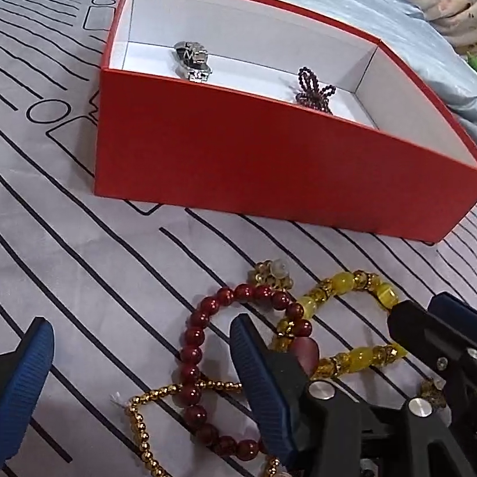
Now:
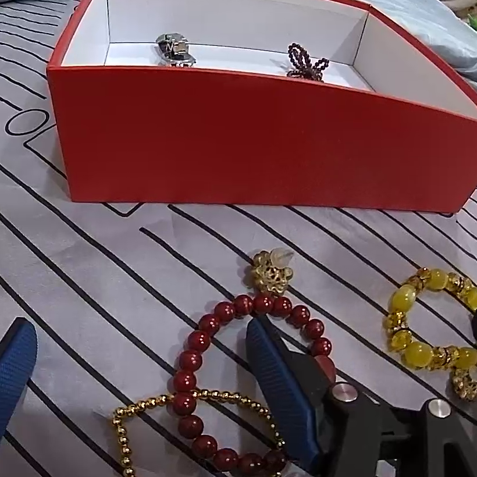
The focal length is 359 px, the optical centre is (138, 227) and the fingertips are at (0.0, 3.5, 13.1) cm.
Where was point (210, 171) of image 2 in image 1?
[229, 183]
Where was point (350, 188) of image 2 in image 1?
[346, 210]
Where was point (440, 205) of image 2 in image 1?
[424, 234]
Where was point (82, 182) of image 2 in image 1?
[107, 178]
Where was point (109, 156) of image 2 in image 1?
[140, 158]
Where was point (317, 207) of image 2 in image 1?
[316, 225]
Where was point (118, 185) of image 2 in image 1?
[140, 185]
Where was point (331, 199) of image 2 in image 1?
[329, 219]
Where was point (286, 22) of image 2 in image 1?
[297, 45]
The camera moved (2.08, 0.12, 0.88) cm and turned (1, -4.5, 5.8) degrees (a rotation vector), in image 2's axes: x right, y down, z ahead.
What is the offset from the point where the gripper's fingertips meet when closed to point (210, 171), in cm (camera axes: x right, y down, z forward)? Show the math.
Same point in image 1: (229, 183)
Lens distortion: small
Corrected for the turn = (229, 183) rotated by (-1, 4.5, -5.8) degrees = (255, 178)
Shift in x = 255 - 210 = 45 px
Pixels from centre = 255 - 138 = 117 px
Depth = (focal length * move right - pixels from centre * move ahead) / shift = (359 * 2.08 - 117 * 0.88) / 45 = (746.72 - 102.96) / 45 = 643.76 / 45 = 14.3 cm
Right of the camera = (x - centre x) * depth / focal length = (210 - 138) * 14.3 / 359 = 2.9 cm
Down from the camera = (y - centre y) * depth / focal length = (171 - 227) * 14.3 / 359 = -2.2 cm
Offset = (right, down, depth) - fingertips = (2.9, -2.2, 14.3) - (0.0, 3.5, 13.1) = (2.9, -5.7, 1.2) cm
Between the fingers? no
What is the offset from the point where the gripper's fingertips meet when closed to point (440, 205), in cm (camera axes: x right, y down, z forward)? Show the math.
Same point in image 1: (424, 234)
Lens distortion: too large to triangulate
Estimated depth ≈ 14.9 cm
Right of the camera ≈ 17.1 cm
Down from the camera ≈ -1.3 cm
Offset = (right, down, depth) - fingertips = (17.1, -1.3, 14.9) - (0.0, 3.5, 13.1) = (17.1, -4.8, 1.8) cm
Between the fingers? no
